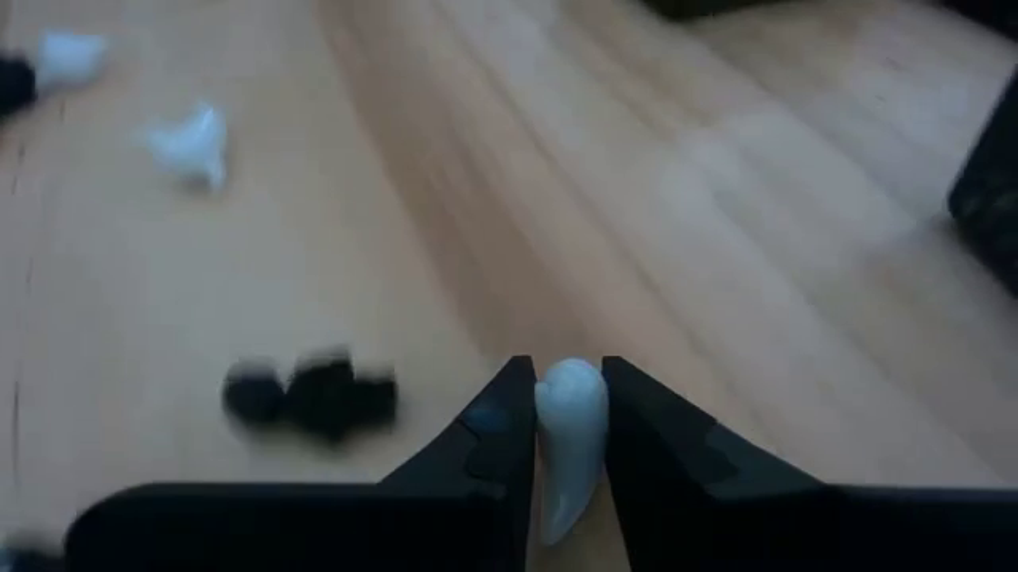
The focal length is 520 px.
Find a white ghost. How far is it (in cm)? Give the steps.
Location: (570, 394)
Edge pixels: (569, 359), (577, 519)
Size in pixels = sqrt((577 - 569)**2 + (519 - 359)**2) = 160 px
Actual size ~ 3.1 cm
Depth = focal length * actual size / size in pixels = 520 * 3.1 / 160 = 10.1 cm
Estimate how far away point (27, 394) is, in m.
0.113
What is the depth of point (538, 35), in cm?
21.6
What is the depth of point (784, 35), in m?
0.225
